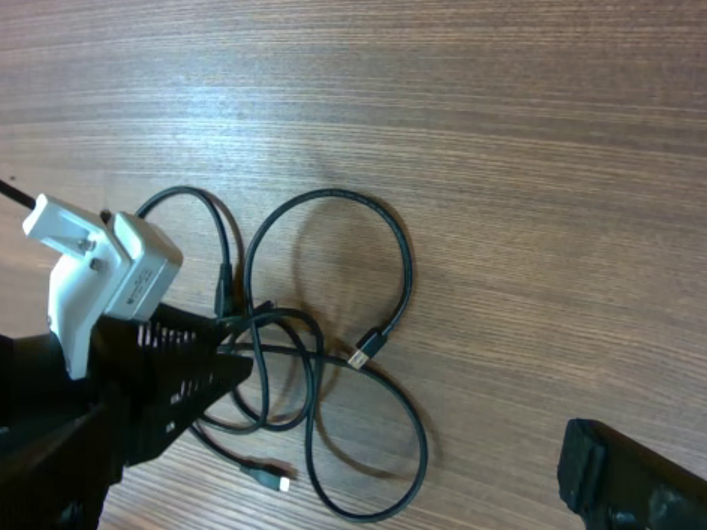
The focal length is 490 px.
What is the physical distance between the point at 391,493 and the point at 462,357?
0.121 m

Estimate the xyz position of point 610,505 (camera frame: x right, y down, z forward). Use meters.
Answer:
(0.043, 0.041, 0.082)

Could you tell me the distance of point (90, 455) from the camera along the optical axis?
8.5 centimetres

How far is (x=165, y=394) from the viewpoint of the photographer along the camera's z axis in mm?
256

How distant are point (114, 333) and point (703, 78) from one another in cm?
35.3

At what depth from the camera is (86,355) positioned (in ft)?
0.772

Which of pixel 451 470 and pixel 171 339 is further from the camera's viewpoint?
pixel 451 470

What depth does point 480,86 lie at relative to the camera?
314 mm

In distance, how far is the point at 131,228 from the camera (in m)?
0.230

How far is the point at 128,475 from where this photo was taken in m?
0.450

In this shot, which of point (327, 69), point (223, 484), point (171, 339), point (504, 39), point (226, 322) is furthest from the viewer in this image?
point (223, 484)

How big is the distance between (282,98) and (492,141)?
15.5cm

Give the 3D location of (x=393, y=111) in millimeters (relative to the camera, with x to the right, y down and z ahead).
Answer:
(27, -105, 334)

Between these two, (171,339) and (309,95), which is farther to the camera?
(309,95)

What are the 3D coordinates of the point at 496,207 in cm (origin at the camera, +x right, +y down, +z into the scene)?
(9.3, -3.8, 31.9)

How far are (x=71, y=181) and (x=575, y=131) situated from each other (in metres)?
0.416

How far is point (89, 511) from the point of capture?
0.085 m

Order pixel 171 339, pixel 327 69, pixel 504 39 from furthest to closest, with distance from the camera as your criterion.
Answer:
pixel 327 69 → pixel 504 39 → pixel 171 339

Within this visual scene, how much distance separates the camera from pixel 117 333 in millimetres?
252

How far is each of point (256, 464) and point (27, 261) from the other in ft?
0.976

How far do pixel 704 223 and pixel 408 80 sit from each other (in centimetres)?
20.0

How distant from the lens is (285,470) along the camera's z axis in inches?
15.47

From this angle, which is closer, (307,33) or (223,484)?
(307,33)
